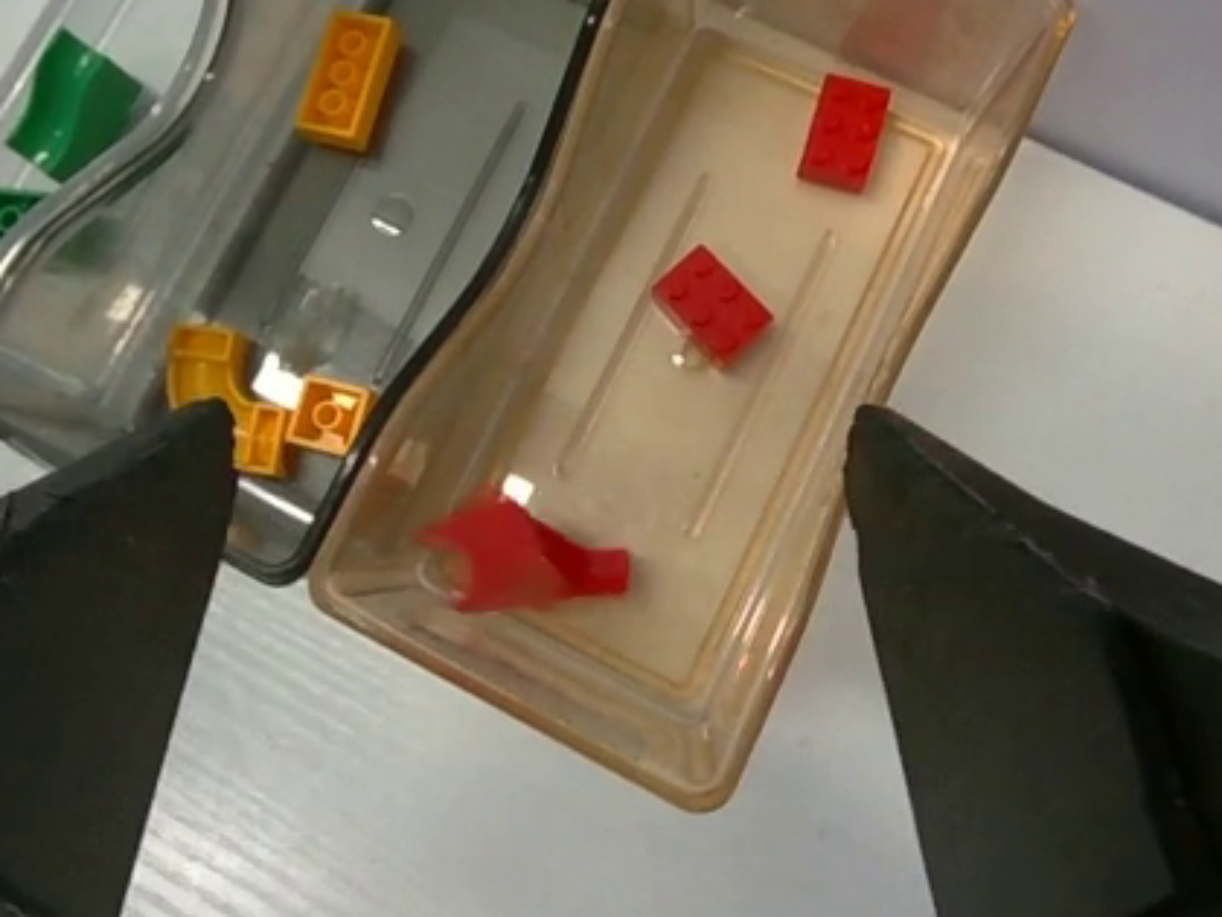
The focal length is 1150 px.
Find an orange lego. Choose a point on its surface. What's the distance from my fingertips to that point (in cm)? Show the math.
Where the fingertips would meet: pixel (534, 433), depth ≈ 14.9 cm
Orange lego: pixel (356, 62), depth ≈ 27.9 cm
Ahead = object depth - fingertip depth = 27.9 - 14.9 = 13.0 cm
Right of the fingertips ≈ -4.8 cm
Down from the fingertips ≈ -7.4 cm
Distance = sqrt(ahead^2 + right^2 + down^2) = sqrt(13.0^2 + (-4.8)^2 + (-7.4)^2) = 15.7 cm
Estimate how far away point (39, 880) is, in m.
0.097
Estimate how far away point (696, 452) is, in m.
0.260
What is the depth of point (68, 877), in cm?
10.3
